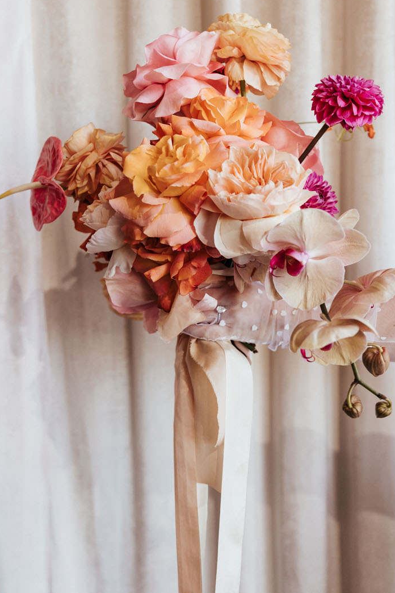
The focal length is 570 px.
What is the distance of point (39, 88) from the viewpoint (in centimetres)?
97

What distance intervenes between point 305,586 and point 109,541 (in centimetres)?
36

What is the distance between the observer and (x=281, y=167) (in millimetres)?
531

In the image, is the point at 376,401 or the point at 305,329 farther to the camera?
the point at 376,401

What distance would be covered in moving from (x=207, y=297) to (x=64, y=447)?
0.54 metres

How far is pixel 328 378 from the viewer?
102 cm

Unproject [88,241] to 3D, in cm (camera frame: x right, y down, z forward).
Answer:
(-12, -6, 65)

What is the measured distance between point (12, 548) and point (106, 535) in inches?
6.4

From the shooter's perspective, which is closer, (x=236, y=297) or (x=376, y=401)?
(x=236, y=297)

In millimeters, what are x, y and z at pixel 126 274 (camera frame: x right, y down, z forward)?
(-78, -25, 635)

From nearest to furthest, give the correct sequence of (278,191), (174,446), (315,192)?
(278,191) → (315,192) → (174,446)

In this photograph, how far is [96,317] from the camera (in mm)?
1008

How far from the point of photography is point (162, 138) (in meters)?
0.57

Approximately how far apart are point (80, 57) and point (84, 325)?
456 mm

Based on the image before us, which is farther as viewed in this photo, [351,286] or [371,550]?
[371,550]

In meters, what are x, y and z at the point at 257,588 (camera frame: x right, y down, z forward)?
(0.11, 0.53, 1.05)

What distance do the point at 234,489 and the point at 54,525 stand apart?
1.54ft

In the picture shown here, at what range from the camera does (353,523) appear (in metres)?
1.03

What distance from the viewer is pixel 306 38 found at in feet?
2.96

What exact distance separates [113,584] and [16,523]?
0.72ft

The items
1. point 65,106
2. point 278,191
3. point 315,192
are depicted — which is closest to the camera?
point 278,191

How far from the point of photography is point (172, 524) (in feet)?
3.46

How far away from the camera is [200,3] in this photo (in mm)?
953
